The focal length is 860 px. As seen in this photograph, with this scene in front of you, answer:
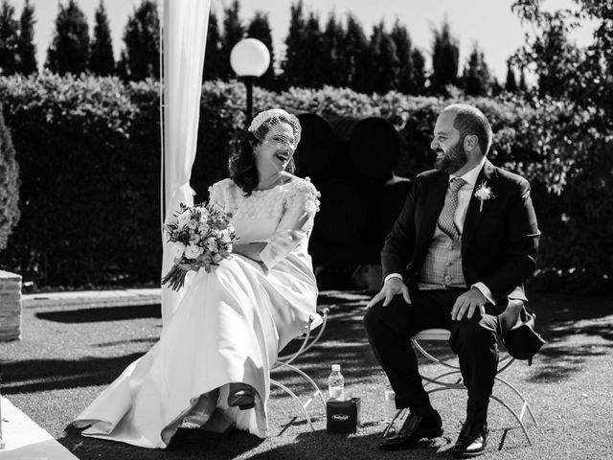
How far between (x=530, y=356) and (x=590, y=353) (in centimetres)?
288

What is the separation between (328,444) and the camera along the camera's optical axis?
400cm

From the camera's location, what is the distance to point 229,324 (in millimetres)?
4004

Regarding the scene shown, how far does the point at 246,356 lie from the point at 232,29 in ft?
64.0

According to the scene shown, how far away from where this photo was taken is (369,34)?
81.1ft

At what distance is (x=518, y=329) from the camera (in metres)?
4.06

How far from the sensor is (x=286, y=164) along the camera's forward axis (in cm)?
488

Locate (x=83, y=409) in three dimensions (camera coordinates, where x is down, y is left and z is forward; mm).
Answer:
(978, 1213, 4668)

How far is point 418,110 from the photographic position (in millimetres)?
12609

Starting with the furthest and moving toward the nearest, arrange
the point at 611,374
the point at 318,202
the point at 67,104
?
the point at 67,104 → the point at 611,374 → the point at 318,202

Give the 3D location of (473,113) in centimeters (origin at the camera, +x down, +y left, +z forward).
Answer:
(-58, -83, 424)

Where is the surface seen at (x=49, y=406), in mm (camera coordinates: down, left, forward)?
(976, 1421, 4734)

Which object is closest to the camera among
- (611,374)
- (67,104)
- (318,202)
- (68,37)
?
(318,202)

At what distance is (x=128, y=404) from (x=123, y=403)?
0.03 m

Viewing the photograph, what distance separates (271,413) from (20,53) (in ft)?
58.2

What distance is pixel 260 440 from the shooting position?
4.09 metres

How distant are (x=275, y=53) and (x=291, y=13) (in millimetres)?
1168

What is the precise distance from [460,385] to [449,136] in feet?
4.10

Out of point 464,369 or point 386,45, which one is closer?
point 464,369

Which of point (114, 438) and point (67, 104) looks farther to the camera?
point (67, 104)

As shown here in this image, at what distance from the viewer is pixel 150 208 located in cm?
1165

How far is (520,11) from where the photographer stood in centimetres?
1026

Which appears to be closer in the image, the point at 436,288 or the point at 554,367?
the point at 436,288
